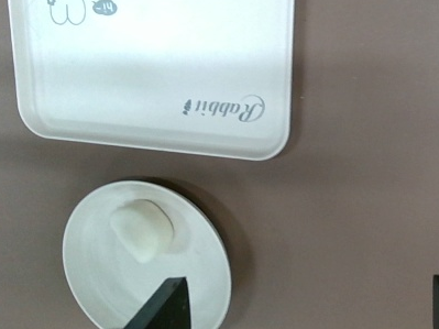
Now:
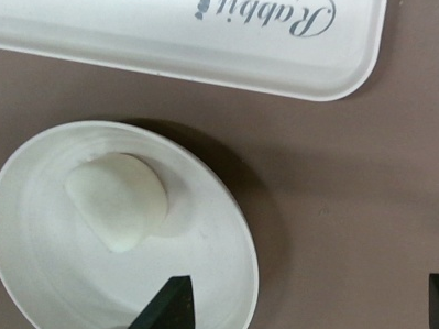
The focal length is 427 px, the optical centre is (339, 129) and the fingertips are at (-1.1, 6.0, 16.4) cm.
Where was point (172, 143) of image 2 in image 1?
[173, 192]
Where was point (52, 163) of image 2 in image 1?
[101, 208]
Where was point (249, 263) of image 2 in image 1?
[225, 269]
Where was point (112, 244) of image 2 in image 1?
[139, 258]
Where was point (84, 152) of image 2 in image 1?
[120, 200]
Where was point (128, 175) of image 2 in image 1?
[147, 214]
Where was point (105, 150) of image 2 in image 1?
[132, 198]
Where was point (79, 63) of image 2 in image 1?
[116, 146]
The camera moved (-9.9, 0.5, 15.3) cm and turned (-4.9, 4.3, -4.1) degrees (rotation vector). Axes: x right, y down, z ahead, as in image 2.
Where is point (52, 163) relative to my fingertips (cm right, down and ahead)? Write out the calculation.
Match in image 1: (101, 208)
Lens distortion: small
Corrected for the turn = (101, 208) rotated by (4.9, -4.3, 4.1) degrees = (56, 155)
Disparity in y = 155 - 163 = -8 px, too small to triangulate
Depth ≈ 29.4 cm
Right of the camera ≈ -20.0 cm
Down from the camera ≈ 2.4 cm
From the fingertips = (right, down, depth) - fingertips = (-20.0, 2.4, 29.4) - (-1.1, 6.0, 16.4) = (-18.9, -3.6, 13.0) cm
Is that point where the fingertips would close? no
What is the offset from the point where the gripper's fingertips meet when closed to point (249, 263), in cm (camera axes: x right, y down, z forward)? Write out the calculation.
Match in image 1: (225, 269)
Lens distortion: small
Corrected for the turn = (225, 269) rotated by (4.9, -4.3, 4.1) degrees = (185, 223)
Disparity in x = 185 - 249 = -64 px
Pixels from centre = 185 - 339 = -154 px
Depth = (focal length · move right - pixels from centre · move ahead) / disparity = (427 · (-9.9) - (-154) · 15.3) / (-64) = (-4227.3 - (-2356.2)) / (-64) = -1871.1 / (-64) = 29.2 cm
Right of the camera = (x - centre x) · depth / focal length = (249 - 339) · 29.2 / 427 = -6.2 cm
Down from the camera = (y - centre y) · depth / focal length = (263 - 129) · 29.2 / 427 = 9.2 cm
From the fingertips = (right, down, depth) - fingertips = (-6.2, 9.2, 29.2) - (-1.1, 6.0, 16.4) = (-5.1, 3.2, 12.8) cm
Is that point where the fingertips would close? no
